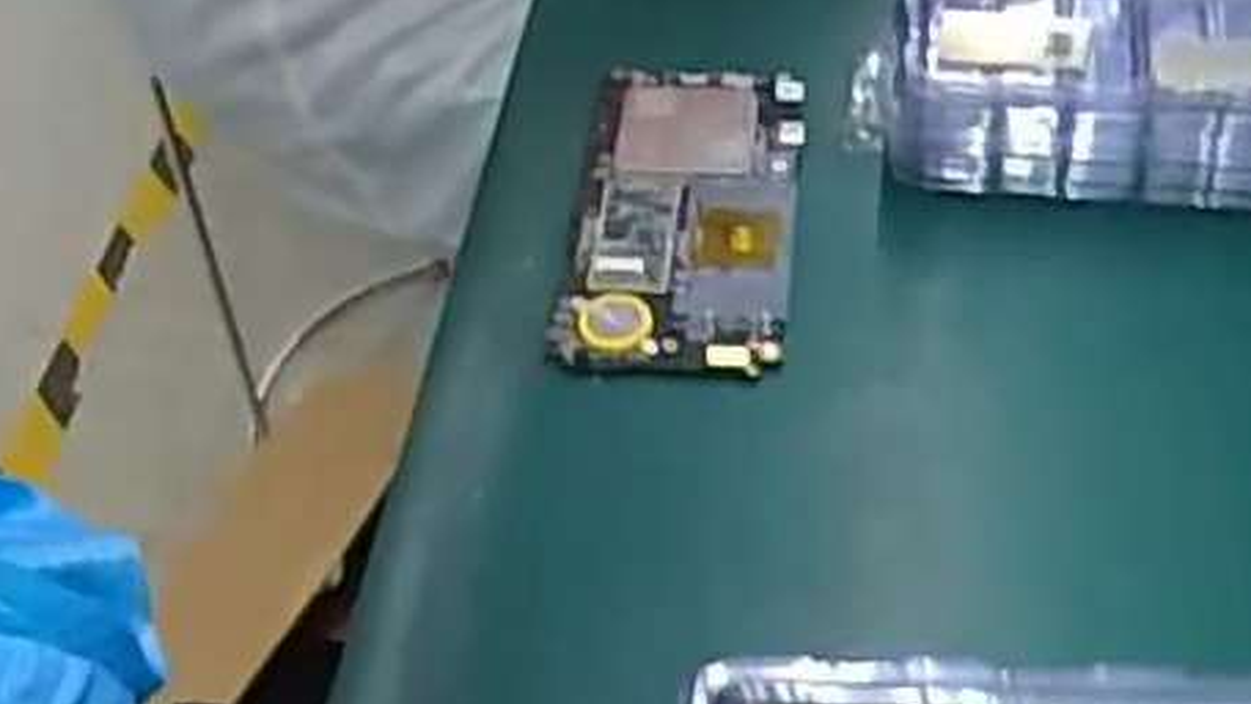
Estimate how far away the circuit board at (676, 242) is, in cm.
48.1
